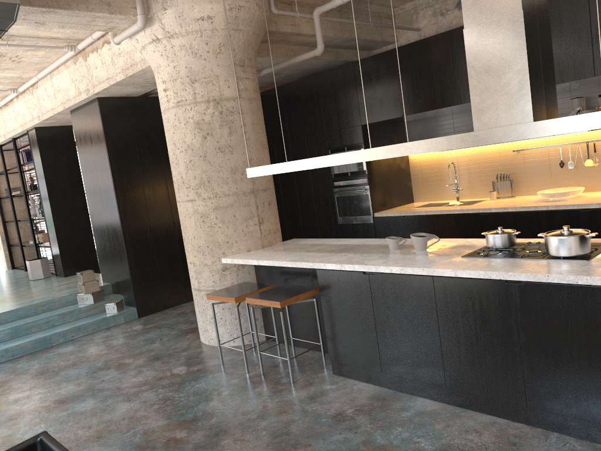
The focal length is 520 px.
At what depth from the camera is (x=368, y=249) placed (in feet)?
14.6

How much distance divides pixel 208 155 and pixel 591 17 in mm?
3879

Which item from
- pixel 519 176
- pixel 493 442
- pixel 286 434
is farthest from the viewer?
pixel 519 176

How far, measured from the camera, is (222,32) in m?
5.04

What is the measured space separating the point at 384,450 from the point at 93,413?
2.48 m

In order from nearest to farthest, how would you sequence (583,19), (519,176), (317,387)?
(317,387) < (583,19) < (519,176)

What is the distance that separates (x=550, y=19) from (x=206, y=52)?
342 cm

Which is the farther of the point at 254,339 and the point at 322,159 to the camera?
the point at 254,339

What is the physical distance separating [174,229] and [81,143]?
1.81 meters

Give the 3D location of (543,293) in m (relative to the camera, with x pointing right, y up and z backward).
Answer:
(1.36, -0.38, -2.91)

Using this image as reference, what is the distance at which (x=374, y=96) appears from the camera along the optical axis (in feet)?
22.5

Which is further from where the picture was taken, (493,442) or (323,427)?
(323,427)

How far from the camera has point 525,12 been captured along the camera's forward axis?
301 centimetres

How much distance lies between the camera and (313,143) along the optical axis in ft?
25.6

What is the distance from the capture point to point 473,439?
308cm

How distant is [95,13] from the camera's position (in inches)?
181

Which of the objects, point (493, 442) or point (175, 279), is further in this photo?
point (175, 279)

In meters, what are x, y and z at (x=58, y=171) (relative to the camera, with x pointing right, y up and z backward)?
(-4.13, 0.93, -8.88)

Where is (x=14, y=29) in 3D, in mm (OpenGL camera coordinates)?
(-3118, 2139, -5671)

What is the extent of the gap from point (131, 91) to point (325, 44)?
105 inches

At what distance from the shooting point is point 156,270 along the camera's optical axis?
7.37m

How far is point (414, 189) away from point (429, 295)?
460cm

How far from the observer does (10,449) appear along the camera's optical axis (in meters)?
2.22
